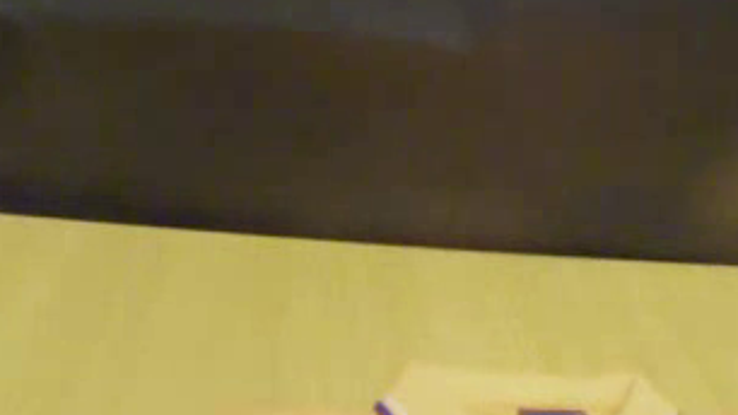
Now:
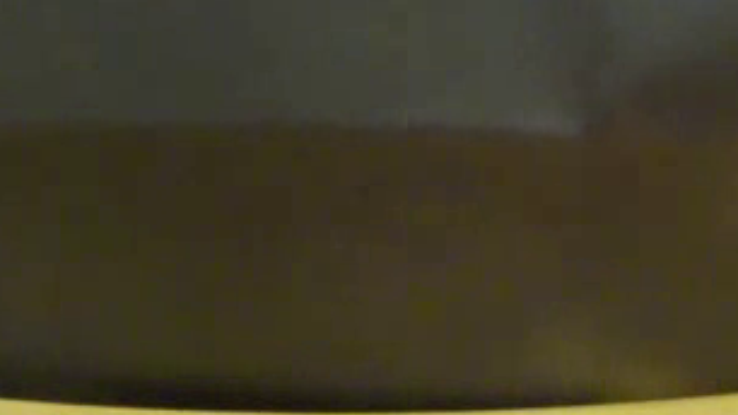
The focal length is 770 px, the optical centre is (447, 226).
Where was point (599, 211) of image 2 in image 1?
[486, 105]
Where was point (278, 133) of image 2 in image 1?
[271, 38]
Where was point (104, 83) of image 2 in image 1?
out of view
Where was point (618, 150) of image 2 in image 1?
[502, 65]
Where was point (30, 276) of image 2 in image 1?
[87, 126]
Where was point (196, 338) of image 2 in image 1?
[200, 175]
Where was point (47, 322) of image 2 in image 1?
[95, 159]
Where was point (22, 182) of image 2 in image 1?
[91, 60]
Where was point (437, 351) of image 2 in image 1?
[366, 195]
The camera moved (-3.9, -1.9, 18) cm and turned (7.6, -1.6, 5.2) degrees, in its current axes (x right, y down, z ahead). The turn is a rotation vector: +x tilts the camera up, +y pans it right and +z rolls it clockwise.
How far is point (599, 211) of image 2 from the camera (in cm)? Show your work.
In image 1: (486, 105)
Lens distortion: too large to triangulate
Depth: about 38.5 cm
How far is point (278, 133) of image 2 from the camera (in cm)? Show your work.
In image 1: (271, 38)
Lens distortion: too large to triangulate
Depth: about 35.2 cm
